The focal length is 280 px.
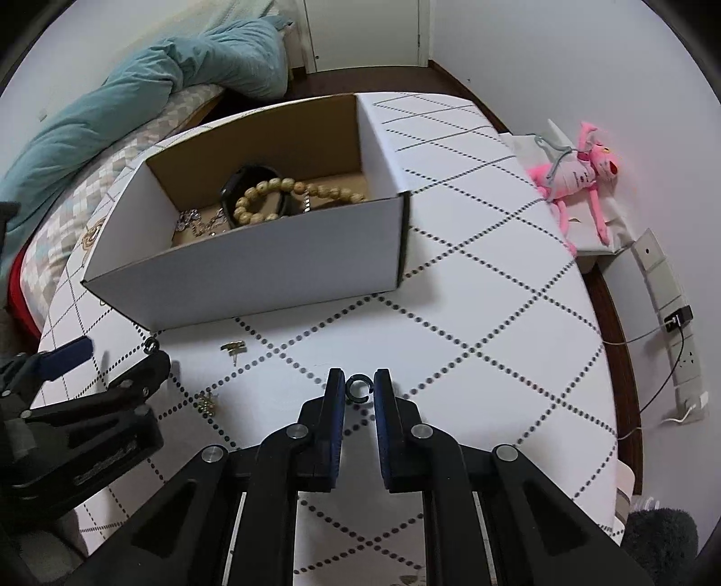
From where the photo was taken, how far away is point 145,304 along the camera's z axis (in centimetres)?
12.7

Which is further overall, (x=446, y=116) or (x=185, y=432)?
(x=446, y=116)

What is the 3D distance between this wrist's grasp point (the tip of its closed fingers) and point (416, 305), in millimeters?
54

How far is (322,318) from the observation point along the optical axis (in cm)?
15.4

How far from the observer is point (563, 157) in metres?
0.474

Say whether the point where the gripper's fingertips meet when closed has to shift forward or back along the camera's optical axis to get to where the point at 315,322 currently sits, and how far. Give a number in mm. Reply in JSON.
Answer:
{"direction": "forward", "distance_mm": 24}

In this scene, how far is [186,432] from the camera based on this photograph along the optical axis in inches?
5.00

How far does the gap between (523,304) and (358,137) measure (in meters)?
0.162

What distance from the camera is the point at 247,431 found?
0.127 meters

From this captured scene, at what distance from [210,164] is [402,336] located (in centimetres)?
18.9

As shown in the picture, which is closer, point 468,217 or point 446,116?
point 468,217

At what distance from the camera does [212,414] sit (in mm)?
132

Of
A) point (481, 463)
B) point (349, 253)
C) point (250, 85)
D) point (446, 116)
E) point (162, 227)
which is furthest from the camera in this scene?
point (250, 85)

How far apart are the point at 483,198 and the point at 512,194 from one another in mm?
30

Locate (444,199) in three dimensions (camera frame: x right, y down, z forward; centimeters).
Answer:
(6.4, -8.0, 19.0)

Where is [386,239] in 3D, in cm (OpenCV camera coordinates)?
(1.2, -2.9, 11.7)

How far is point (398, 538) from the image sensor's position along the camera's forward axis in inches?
3.87

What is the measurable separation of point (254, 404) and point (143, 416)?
0.206 feet

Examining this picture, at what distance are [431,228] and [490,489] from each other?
15.8 cm

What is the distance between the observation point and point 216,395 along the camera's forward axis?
0.137 m

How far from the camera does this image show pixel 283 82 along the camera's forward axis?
3.328 ft

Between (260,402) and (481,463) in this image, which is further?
(260,402)

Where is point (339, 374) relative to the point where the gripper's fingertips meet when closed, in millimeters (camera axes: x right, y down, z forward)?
(-9, -8, -16)

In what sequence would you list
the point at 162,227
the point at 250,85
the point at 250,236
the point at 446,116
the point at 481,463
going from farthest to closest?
the point at 250,85, the point at 446,116, the point at 162,227, the point at 250,236, the point at 481,463

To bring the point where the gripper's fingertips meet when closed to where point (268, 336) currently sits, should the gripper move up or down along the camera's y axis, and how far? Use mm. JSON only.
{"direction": "up", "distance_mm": 20}

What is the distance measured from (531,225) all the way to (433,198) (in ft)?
0.260

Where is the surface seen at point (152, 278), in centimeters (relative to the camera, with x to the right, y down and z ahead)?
(-10.1, -1.4, 10.9)
